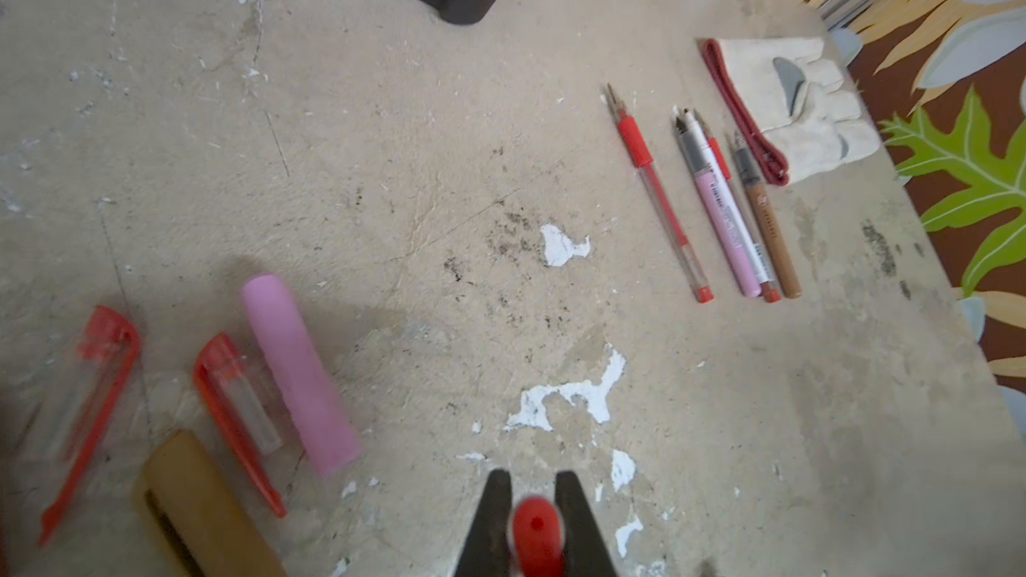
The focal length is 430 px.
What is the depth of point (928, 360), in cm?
39.0
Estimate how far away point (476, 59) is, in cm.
22.8
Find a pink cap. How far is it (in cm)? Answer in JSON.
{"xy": [312, 398], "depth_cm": 12.5}
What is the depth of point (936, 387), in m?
0.380
